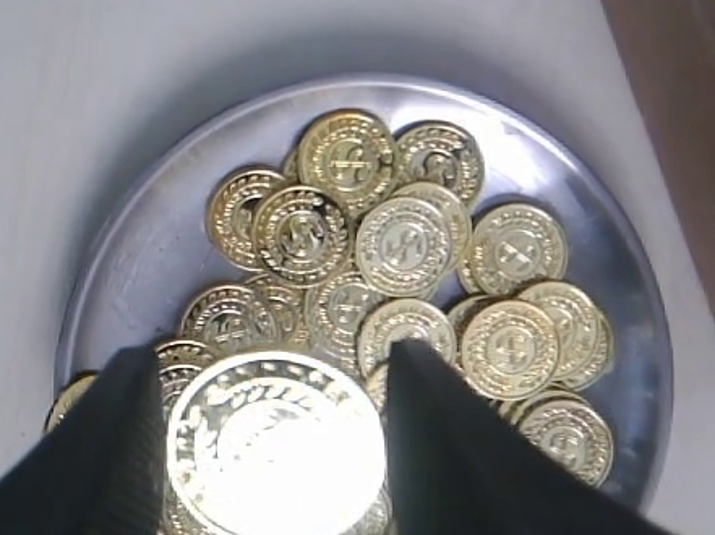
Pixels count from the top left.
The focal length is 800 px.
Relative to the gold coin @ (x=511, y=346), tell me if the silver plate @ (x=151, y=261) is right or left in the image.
left
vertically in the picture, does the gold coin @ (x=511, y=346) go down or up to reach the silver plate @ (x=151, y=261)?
up
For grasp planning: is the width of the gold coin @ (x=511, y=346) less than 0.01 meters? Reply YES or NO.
NO
